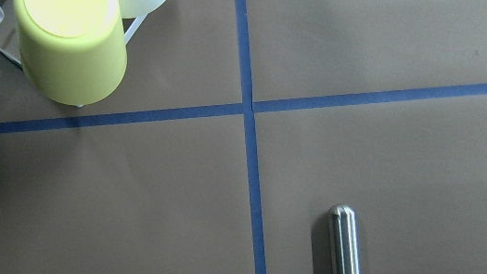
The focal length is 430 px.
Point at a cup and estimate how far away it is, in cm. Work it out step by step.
Pixel: (67, 11)
Endpoints: (18, 42), (122, 28)
Apparent size = √((122 - 18)² + (42 - 28)²) = 105 px
Physical size ≈ 6.2 cm
Distance from the camera = focal length × physical size / apparent size = 430 × 6.2 / 105 = 25.4 cm
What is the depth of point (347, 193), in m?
0.385
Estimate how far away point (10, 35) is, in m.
0.393
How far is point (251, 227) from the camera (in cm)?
38.8
